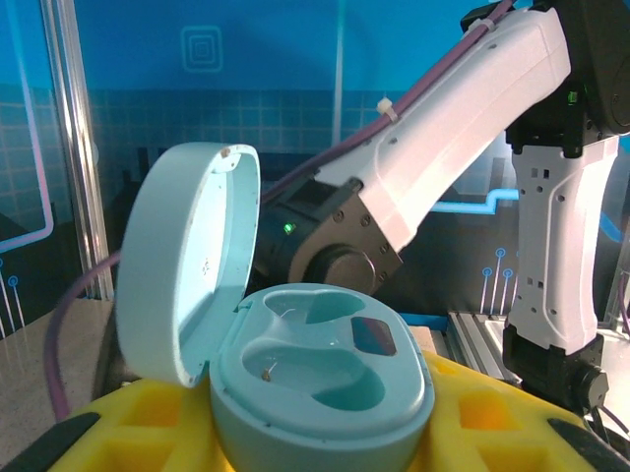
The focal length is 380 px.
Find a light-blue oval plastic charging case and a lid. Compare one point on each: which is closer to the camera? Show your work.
Light-blue oval plastic charging case: pixel (322, 387), depth ≈ 6.8 cm
Lid: pixel (215, 220), depth ≈ 9.0 cm
Comparison: 6.8 < 9.0
Answer: light-blue oval plastic charging case
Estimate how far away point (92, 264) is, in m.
0.786
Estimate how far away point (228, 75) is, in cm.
68.3
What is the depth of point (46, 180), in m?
0.693
